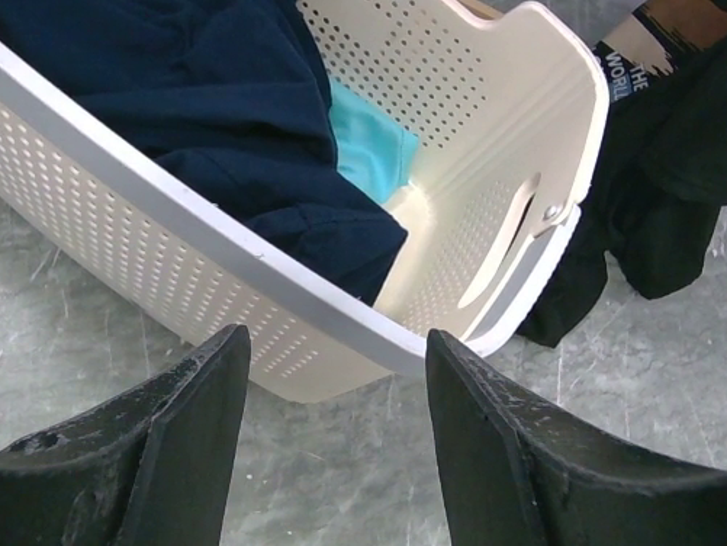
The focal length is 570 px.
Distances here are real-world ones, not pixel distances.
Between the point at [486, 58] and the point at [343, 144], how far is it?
13.5 cm.
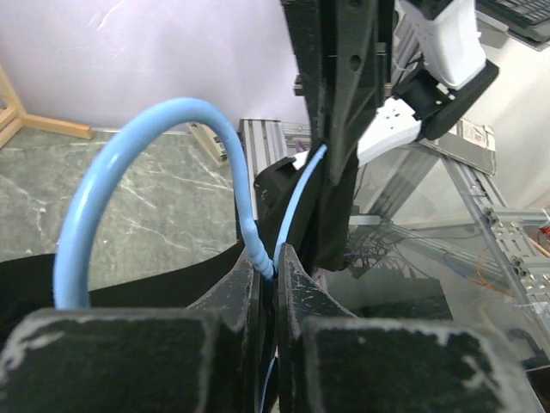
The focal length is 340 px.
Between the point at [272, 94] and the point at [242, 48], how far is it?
12.1 cm.
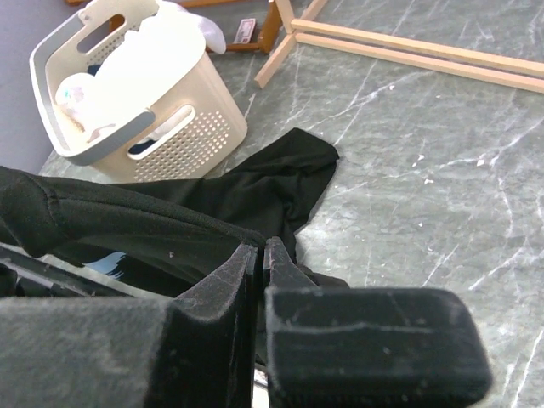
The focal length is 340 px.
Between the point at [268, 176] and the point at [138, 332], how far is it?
50.4 cm.
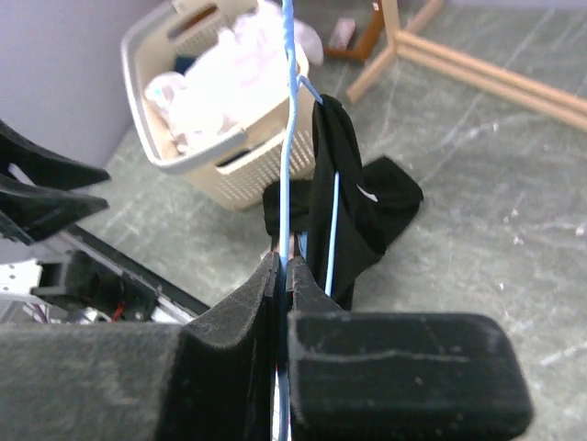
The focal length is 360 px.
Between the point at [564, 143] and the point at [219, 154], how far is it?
49.6 cm.
